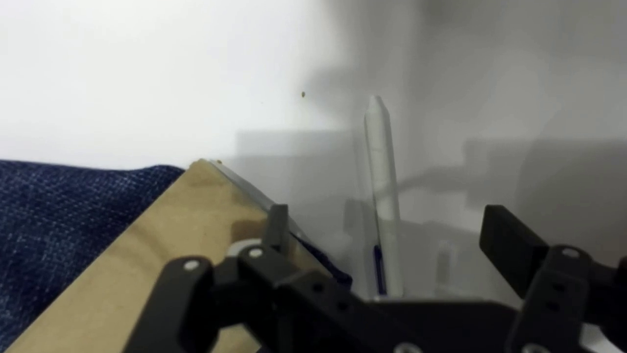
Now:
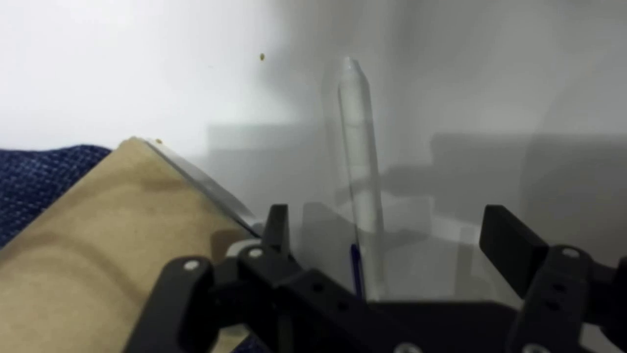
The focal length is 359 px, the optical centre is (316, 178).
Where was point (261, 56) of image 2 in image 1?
[302, 93]
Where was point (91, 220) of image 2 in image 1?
[172, 225]
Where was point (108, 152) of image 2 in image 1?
[182, 171]
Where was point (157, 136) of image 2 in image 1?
[218, 157]
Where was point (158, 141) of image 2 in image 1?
[219, 161]
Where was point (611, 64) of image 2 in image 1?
[594, 95]
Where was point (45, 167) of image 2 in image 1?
[134, 184]
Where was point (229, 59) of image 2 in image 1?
[276, 95]
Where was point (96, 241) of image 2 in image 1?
[176, 242]
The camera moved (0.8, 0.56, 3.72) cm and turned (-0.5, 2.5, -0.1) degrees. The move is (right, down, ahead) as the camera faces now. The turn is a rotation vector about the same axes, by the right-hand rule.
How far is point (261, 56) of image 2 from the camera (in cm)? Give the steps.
Match in image 1: (302, 93)
Lens distortion: small
With the camera's turn undone = (302, 93) rotated by (0.5, -2.5, 0.1) degrees = (286, 89)
Parallax in y = 89 - 56 = 33 px
Pixels from centre = 89 - 178 = -89 px
Depth = (focal length * move down - pixels from centre * move ahead) / parallax = (359 * 0.56 - (-89) * 3.72) / 33 = (201.04 - (-331.08)) / 33 = 532.12 / 33 = 16.1 cm
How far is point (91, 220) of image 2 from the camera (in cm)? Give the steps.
Match in image 1: (172, 225)
Lens distortion: small
With the camera's turn undone = (172, 225) rotated by (0.5, -2.5, 0.1) degrees = (154, 222)
Parallax in x = 154 - 91 = 63 px
Pixels from centre = 154 - 316 = -162 px
Depth = (focal length * move right - pixels from centre * move ahead) / parallax = (359 * 0.8 - (-162) * 3.72) / 63 = (287.2 - (-602.64)) / 63 = 889.84 / 63 = 14.1 cm
